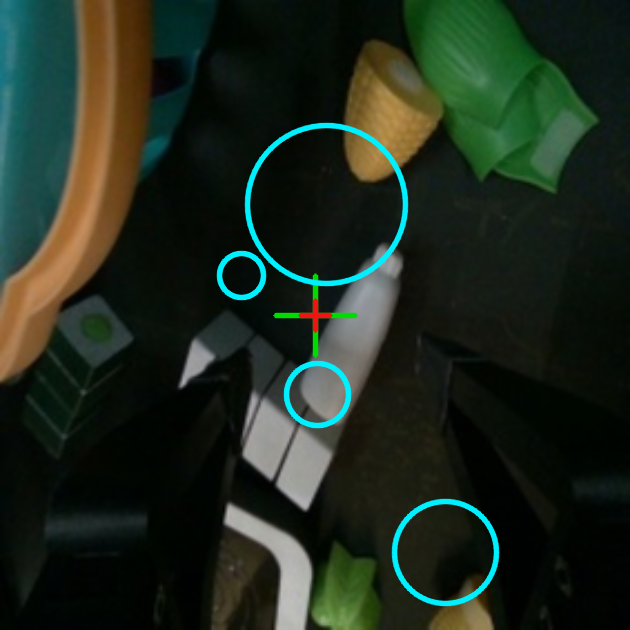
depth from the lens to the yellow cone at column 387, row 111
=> approximately 5.9 inches
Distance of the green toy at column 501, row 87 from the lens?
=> approximately 5.9 inches
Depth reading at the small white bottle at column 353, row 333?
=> approximately 6.9 inches
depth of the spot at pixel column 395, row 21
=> approximately 6.9 inches
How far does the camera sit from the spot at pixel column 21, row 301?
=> approximately 4.7 inches
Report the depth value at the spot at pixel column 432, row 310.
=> approximately 8.0 inches
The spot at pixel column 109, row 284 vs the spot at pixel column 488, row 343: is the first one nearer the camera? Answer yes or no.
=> no
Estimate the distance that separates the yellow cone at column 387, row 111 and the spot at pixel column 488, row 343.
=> approximately 4.1 inches
